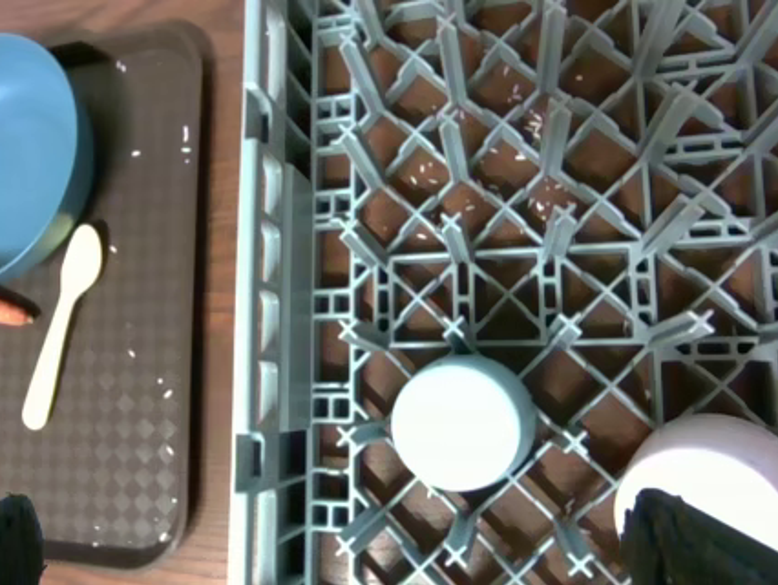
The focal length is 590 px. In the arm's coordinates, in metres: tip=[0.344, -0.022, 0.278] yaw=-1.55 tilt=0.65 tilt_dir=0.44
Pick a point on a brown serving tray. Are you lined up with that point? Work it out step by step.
Brown serving tray: at (97, 467)
Going straight down, the gripper lands at: (441, 464)
Offset right in the image ≈ -0.262 m
Offset up in the image ≈ -0.017 m
Image right, in the arm's axes = (cos(yaw), sin(yaw)) = (cos(-1.55), sin(-1.55)) = (0.021, -1.000)
Image up, in the arm's axes = (-sin(yaw), cos(yaw)) = (1.000, 0.021)
Move = offset right * image right + offset up * image up = -0.262 * (0.021, -1.000) + (-0.017) * (1.000, 0.021) = (-0.023, 0.262) m
New position = tip + move = (0.344, -0.022) + (-0.023, 0.262) = (0.321, 0.240) m
Distance to move = sqrt((-0.023)^2 + 0.262^2) = 0.263 m
Lined up (within 0.02 m)? 0.263 >= 0.02, so no
